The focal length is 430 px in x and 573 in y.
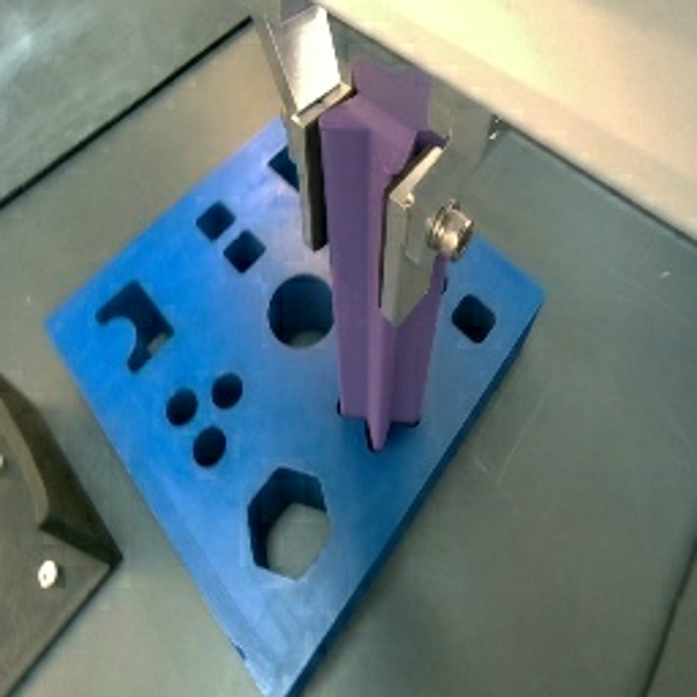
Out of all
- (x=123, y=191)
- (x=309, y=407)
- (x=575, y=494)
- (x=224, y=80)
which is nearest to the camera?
(x=309, y=407)

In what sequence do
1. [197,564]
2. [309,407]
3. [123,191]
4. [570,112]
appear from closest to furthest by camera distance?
1. [570,112]
2. [197,564]
3. [309,407]
4. [123,191]

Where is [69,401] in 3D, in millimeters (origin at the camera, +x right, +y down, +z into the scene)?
(-199, 29, 308)

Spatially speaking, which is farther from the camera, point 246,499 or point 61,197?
point 61,197

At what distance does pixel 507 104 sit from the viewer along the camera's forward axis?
0.075m

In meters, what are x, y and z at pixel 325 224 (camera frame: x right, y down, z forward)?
(-0.005, -0.033, 0.151)

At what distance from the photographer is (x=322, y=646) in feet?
0.664

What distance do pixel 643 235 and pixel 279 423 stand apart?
1.033 ft

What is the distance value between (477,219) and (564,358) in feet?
0.369

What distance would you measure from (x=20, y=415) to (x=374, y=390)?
219 mm

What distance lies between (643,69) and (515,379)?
24.8 centimetres

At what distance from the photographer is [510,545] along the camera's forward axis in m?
0.250

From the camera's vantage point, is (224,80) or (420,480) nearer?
(420,480)

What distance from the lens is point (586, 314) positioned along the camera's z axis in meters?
0.313

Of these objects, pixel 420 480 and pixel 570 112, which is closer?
pixel 570 112

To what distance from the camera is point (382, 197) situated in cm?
12.0

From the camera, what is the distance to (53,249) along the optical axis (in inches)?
14.71

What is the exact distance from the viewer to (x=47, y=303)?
349mm

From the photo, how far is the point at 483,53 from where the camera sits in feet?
0.247

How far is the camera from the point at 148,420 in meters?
0.238

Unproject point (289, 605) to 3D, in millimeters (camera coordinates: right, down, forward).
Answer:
(-24, 90, 196)

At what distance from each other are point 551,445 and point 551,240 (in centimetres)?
13.7

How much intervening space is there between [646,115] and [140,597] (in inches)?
11.16
